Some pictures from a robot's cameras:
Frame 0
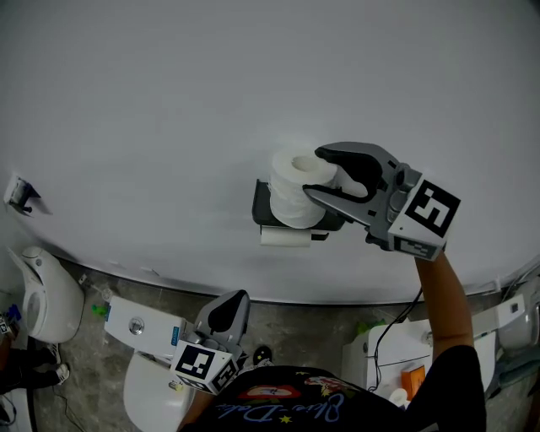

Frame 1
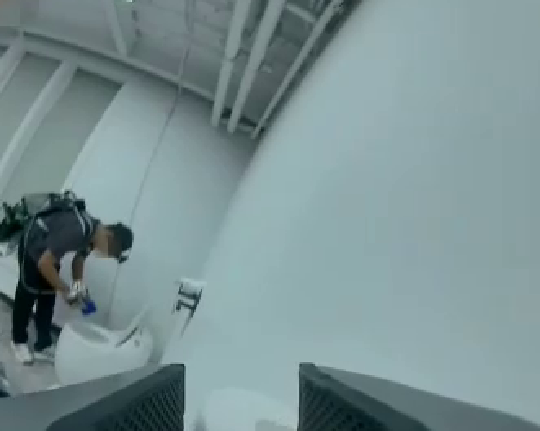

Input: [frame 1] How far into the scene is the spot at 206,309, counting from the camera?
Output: 85.8 cm.
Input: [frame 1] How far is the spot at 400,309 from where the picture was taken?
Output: 15.5 cm.
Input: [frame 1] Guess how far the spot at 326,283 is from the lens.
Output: 25.3 cm.
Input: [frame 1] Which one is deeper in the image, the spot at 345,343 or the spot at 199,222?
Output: The spot at 199,222.
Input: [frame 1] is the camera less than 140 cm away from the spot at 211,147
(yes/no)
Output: No.
